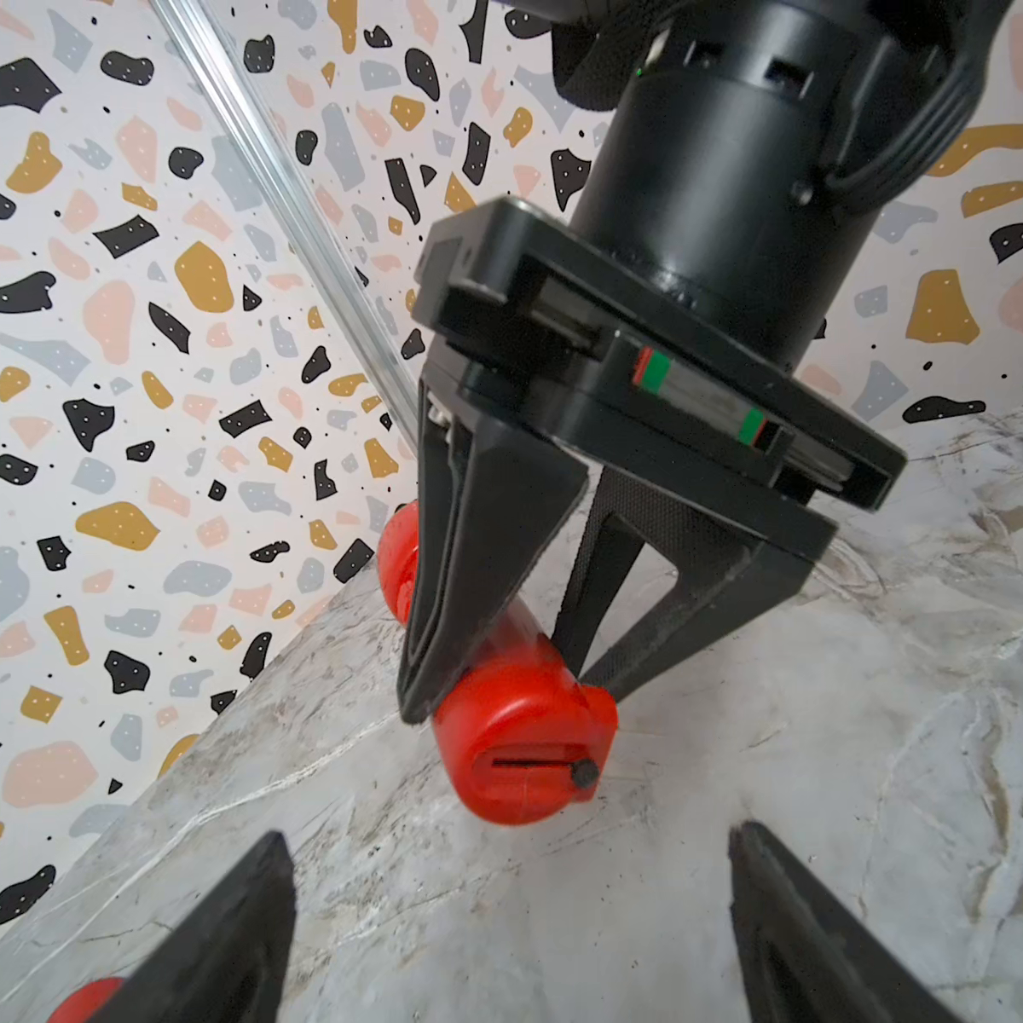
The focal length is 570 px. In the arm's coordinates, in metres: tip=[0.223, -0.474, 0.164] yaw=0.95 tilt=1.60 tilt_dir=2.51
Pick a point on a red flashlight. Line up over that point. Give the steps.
Red flashlight: at (525, 752)
Where the gripper would land: below the image
Offset right in the image ≈ 0.000 m
Offset up in the image ≈ 0.028 m
Image right, in the arm's axes = (cos(yaw), sin(yaw)) = (cos(0.95), sin(0.95)) = (0.582, 0.813)
Image up, in the arm's axes = (-sin(yaw), cos(yaw)) = (-0.813, 0.582)
Move = offset right × image right + offset up × image up = 0.000 × (0.582, 0.813) + 0.028 × (-0.813, 0.582) = (-0.023, 0.016) m
New position = tip + move = (0.223, -0.474) + (-0.023, 0.016) = (0.200, -0.458) m
Distance to move = √((-0.023)² + 0.016²) = 0.028 m
Lined up before moving (within 0.02 m)? 0.028 ≥ 0.02, so no
